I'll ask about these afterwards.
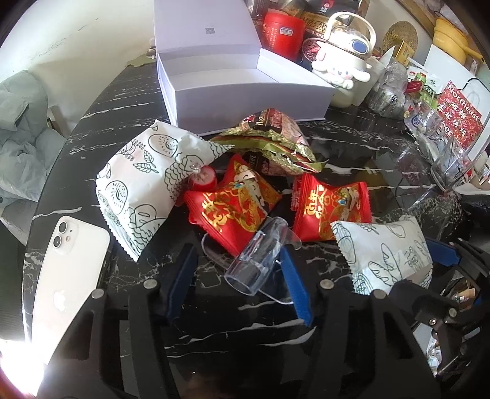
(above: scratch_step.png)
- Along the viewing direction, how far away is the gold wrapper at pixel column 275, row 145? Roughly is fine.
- 145 mm
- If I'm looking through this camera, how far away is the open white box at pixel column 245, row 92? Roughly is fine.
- 174 mm
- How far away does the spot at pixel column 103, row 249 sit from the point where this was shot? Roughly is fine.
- 109 mm
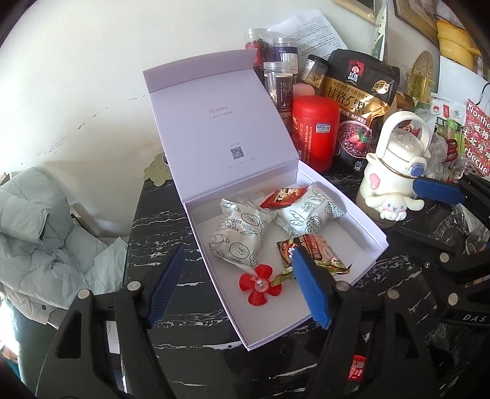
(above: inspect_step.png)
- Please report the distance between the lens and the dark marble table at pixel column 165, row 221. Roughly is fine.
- 339 mm
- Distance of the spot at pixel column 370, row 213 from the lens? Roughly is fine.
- 253 mm
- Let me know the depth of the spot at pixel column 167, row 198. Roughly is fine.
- 386 mm
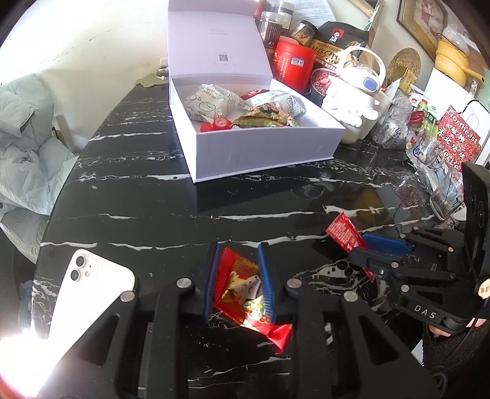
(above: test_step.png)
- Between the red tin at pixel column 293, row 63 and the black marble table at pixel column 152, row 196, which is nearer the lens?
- The black marble table
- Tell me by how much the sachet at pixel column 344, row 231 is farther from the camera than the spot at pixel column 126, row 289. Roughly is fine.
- 53 mm
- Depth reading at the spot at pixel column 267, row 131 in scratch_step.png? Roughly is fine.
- 140 mm
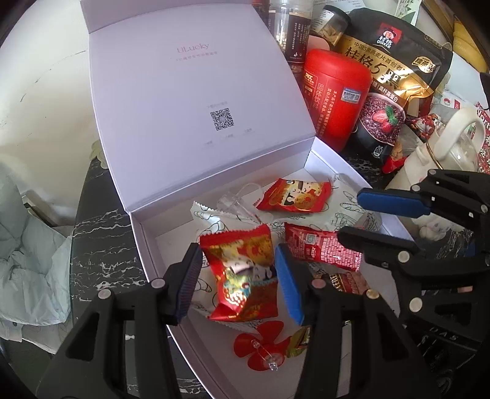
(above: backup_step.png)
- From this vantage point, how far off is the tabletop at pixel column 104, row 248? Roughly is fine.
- 179 mm
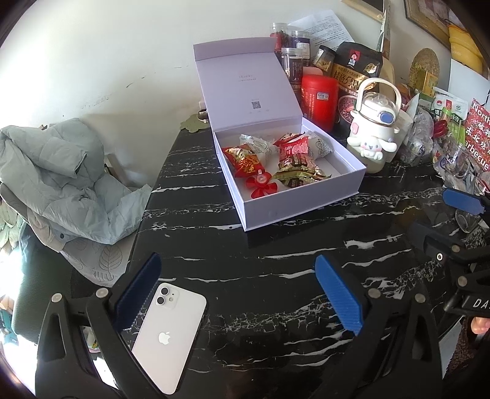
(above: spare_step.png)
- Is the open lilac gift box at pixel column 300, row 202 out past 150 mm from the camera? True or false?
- True
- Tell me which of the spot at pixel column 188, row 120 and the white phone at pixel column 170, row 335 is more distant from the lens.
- The spot at pixel column 188, row 120
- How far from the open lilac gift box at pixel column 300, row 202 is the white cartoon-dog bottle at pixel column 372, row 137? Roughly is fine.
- 192 mm
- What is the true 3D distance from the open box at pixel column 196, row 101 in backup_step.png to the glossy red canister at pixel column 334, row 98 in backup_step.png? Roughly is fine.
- 172 mm
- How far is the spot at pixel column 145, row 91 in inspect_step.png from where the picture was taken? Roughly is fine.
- 404 mm
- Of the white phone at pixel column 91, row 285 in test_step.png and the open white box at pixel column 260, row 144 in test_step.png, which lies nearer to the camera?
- The white phone
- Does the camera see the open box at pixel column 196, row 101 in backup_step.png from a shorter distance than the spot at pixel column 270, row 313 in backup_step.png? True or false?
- False
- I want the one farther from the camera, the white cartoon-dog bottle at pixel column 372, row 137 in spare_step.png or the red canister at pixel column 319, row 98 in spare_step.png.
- The red canister
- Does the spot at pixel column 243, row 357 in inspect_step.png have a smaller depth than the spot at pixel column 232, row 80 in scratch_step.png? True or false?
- True
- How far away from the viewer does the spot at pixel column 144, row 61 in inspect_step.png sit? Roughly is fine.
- 348 mm
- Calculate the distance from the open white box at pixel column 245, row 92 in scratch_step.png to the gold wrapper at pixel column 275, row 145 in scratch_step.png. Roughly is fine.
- 76 mm
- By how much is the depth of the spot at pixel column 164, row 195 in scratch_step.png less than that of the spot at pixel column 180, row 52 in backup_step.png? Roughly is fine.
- 35 mm
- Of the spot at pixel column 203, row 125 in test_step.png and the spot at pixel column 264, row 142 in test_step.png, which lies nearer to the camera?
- The spot at pixel column 264, row 142 in test_step.png
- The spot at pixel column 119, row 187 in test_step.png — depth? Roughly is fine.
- 180 mm
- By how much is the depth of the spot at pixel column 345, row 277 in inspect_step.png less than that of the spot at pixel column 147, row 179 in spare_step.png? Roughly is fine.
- 639 mm
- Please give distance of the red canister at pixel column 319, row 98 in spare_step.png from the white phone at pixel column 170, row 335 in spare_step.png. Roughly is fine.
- 544 mm
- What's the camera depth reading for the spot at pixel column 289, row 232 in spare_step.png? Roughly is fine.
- 266 mm
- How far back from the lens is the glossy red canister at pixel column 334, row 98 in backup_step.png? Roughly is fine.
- 198 mm
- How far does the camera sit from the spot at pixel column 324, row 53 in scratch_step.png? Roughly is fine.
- 229 mm
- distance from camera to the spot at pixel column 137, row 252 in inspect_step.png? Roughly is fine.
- 290 mm
